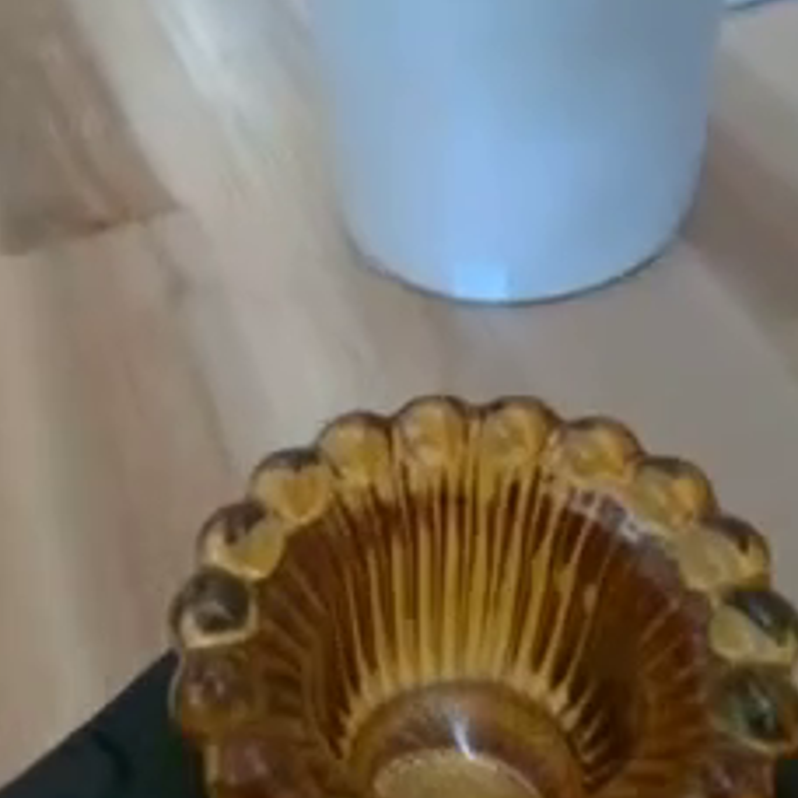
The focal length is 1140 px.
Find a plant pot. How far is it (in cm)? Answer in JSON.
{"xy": [512, 36], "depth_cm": 17.4}
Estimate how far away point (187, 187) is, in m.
0.25
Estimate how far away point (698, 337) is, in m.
0.21
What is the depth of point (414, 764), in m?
0.09
